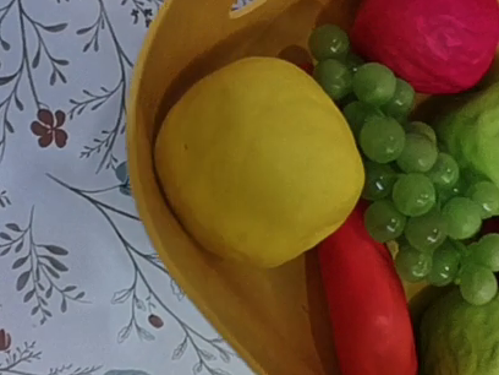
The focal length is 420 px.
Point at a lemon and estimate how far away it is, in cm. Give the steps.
Position in the image: (259, 163)
Endpoints: (202, 80), (312, 245)
Size in pixels = sqrt((312 - 202)^2 + (245 - 80)^2) = 198 px
Actual size ≈ 6.6 cm
Depth = focal length * actual size / size in pixels = 420 * 6.6 / 198 = 14.0 cm
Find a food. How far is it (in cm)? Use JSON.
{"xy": [428, 18], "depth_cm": 15.1}
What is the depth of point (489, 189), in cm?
17.7
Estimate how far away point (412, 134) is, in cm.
16.9
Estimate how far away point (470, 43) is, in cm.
15.5
